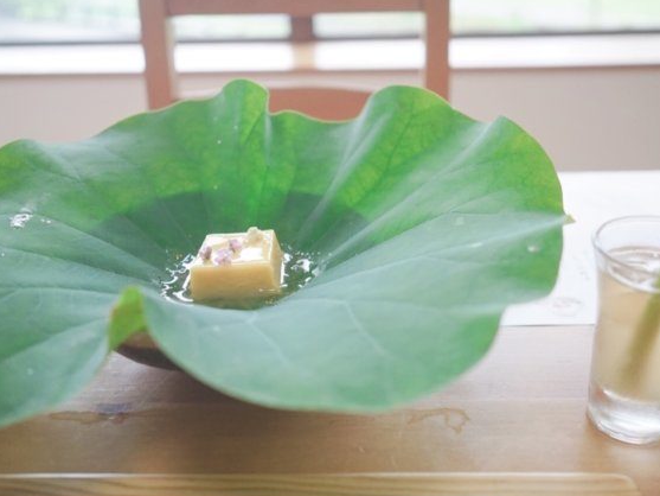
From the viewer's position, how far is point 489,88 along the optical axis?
1.93m

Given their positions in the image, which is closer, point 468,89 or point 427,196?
point 427,196

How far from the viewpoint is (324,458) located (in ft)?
1.77

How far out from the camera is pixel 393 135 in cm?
68

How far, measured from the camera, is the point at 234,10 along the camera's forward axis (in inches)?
46.5

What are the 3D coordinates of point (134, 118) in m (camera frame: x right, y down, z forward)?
(-0.20, -0.13, 0.73)

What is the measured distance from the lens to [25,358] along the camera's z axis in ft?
1.55

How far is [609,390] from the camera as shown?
0.55 meters

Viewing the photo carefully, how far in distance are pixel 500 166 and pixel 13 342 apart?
39cm

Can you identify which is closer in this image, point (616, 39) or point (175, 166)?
point (175, 166)

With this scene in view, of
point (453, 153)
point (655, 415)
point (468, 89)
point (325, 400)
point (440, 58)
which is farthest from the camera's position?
point (468, 89)

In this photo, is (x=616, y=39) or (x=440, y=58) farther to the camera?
(x=616, y=39)

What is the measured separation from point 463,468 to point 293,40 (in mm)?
1860

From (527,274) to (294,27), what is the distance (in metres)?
1.86

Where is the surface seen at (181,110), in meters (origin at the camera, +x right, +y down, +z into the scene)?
(-0.15, -0.14, 0.75)

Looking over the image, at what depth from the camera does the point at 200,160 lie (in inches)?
28.6

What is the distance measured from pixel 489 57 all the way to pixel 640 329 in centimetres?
162

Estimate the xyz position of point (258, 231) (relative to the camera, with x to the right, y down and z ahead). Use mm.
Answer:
(-63, -14, 638)

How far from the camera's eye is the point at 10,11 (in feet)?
7.24

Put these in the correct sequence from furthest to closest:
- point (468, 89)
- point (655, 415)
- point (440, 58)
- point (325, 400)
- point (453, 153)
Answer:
point (468, 89) → point (440, 58) → point (453, 153) → point (655, 415) → point (325, 400)

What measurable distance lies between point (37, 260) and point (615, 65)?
172 cm

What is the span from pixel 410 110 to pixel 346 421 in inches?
11.8

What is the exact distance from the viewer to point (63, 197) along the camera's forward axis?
660mm
